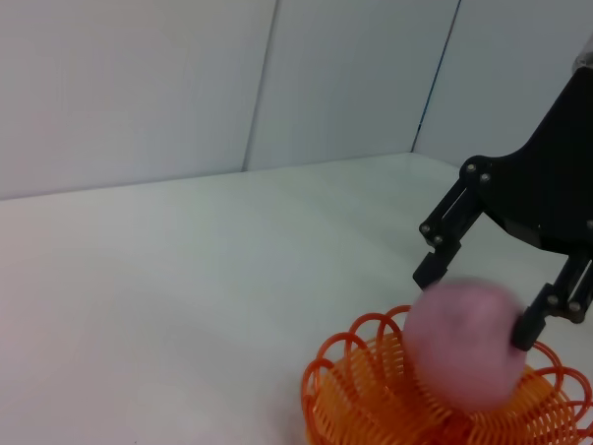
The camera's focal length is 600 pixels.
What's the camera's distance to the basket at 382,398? The range from the camera to the basket at 382,398 is 12.2 inches.
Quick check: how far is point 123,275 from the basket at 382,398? Point 123,275 and the basket at 382,398 are 7.3 inches apart.
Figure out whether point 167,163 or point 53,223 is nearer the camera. Looking at point 53,223 and point 167,163, what sits nearer the lens is point 53,223.
